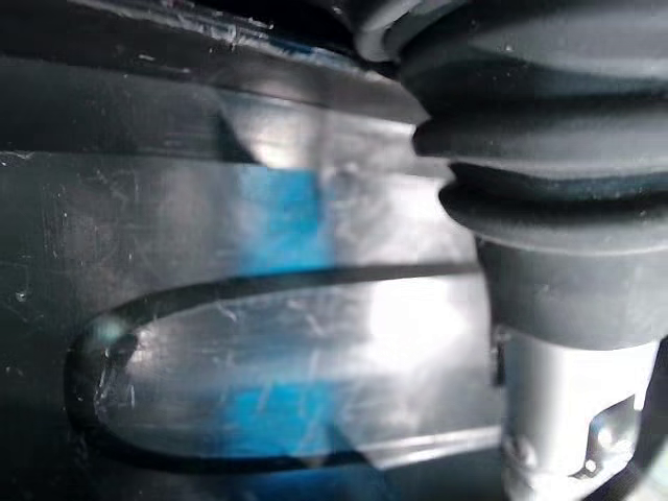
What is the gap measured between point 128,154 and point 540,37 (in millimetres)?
130

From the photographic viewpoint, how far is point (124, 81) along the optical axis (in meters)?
0.102

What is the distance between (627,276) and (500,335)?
37 millimetres

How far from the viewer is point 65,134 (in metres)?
0.100

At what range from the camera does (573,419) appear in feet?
0.294

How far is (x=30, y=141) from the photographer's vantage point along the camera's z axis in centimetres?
9.5

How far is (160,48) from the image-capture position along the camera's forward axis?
3.90 inches

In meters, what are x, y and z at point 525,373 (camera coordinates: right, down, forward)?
(0.053, 0.033, 0.092)

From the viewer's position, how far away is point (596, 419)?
0.095m

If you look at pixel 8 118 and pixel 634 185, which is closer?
pixel 634 185

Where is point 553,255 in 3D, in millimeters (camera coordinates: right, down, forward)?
(53, -1, 80)

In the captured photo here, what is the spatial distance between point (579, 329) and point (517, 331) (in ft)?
0.049

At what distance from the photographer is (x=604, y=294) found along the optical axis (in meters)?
0.084

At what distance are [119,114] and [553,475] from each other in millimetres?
178

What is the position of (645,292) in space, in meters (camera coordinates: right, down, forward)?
(0.070, 0.008, 0.074)

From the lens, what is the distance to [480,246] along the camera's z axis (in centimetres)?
8.6

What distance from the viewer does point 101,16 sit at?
87 mm

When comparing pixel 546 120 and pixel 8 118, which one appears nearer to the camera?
pixel 546 120

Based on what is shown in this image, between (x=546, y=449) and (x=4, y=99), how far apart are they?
0.186 meters
